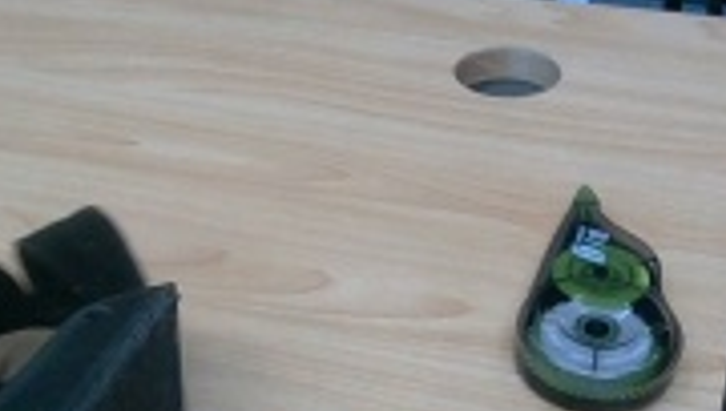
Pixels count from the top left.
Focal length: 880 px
### Can you tell how far pixel <316, 14> is from the camera?
Options: 1.00 meters | 0.49 meters
0.49 meters

### is pixel <260, 280> further away than 0.64 meters from cam
Options: Yes | No
No

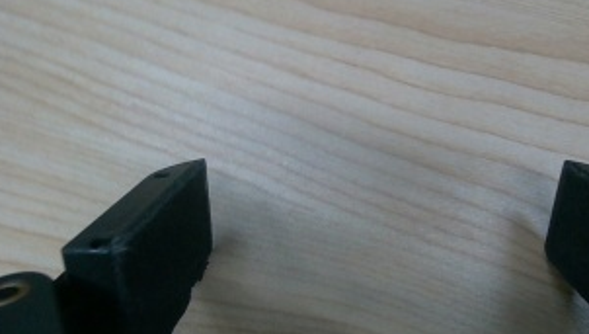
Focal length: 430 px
### Can you tell how far pixel <447, 211> is from the camera?
Options: 0.01 meters | 0.05 meters | 0.03 meters | 0.10 meters
0.10 meters

### is pixel <275, 81> further away than 0.2 meters from cam
Options: No | Yes
No

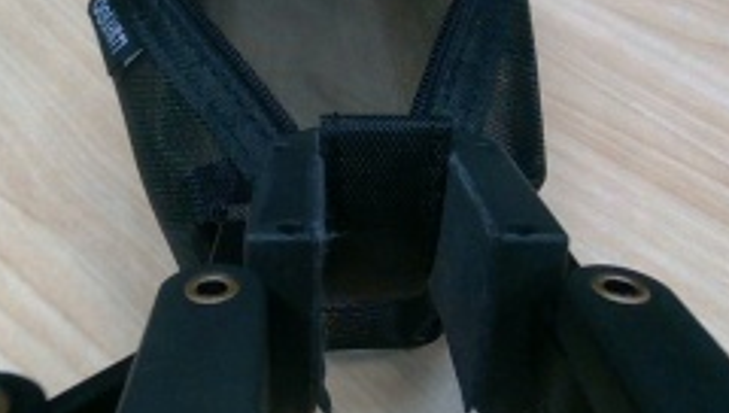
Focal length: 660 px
### Can you tell how far pixel <372, 262> is from the camera?
Options: 0.22 meters | 0.10 meters | 0.04 meters | 0.02 meters
0.10 meters

### is pixel <150, 101> further away than 0.2 meters from cam
Options: No | Yes
No

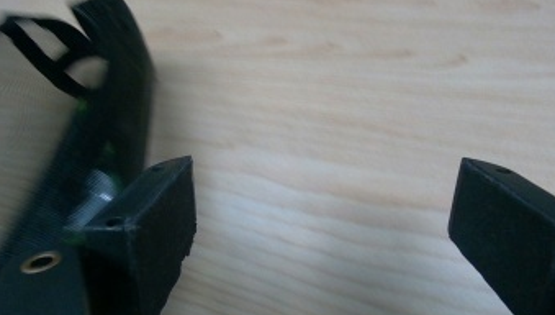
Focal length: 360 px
### Can you tell how far pixel <398, 204> is from the camera?
Options: 0.11 meters | 0.17 meters
0.17 meters

### is pixel <439, 191> further away than 0.28 meters from cam
Options: Yes | No
No

